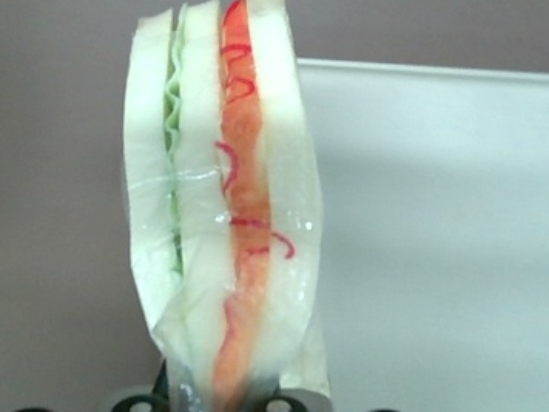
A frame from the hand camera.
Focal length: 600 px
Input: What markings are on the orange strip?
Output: It has curved red lines along it.
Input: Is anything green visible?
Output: Yes, there is a thin, wavy green layer.
Input: How far does the camera sit from the sandwich seen at <222, 192>?
Output: 14.3 centimetres
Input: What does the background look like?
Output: A plain grey-brown surface beside a pale white panel
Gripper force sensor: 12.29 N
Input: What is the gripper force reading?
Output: 12.29 N
